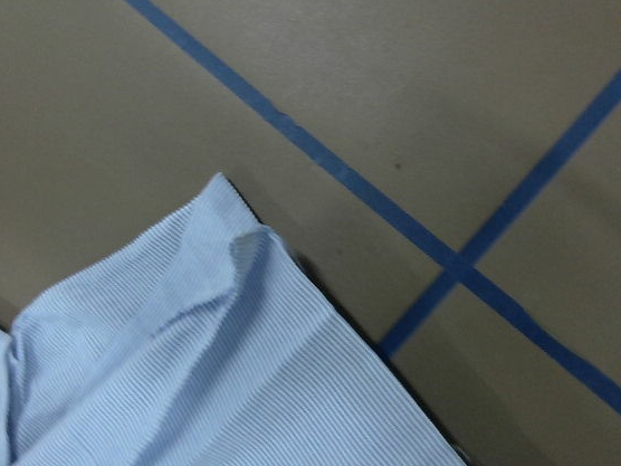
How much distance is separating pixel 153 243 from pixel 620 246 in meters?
0.244

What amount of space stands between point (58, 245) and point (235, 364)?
0.149 meters

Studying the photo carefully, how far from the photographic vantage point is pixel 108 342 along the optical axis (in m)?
0.314

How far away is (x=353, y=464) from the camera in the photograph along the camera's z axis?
259mm

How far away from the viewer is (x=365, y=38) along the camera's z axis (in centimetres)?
28.0

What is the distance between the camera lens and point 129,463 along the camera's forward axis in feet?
1.012

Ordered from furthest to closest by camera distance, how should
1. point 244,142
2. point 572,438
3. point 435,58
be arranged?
point 244,142 → point 435,58 → point 572,438

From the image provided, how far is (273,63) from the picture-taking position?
296 mm

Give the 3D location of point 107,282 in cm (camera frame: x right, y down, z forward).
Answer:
(-12.5, 3.0, 31.7)

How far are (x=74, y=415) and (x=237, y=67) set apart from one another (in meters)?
0.237

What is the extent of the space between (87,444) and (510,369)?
0.253 meters

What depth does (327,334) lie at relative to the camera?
0.873ft

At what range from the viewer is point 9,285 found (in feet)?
1.142

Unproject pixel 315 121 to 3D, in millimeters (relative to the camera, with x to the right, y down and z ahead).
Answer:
(3, -62, 287)

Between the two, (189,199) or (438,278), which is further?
(189,199)

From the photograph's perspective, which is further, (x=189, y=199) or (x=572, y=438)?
(x=189, y=199)

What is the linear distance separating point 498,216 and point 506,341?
6.1 centimetres

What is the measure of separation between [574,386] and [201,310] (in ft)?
0.635

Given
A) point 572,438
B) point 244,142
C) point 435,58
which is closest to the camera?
point 572,438

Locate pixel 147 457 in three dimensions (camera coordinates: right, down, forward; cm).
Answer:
(-9.7, 13.3, 30.4)

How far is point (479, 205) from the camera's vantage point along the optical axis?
0.260 m

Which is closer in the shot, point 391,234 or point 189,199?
point 391,234

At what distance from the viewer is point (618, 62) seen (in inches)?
9.58
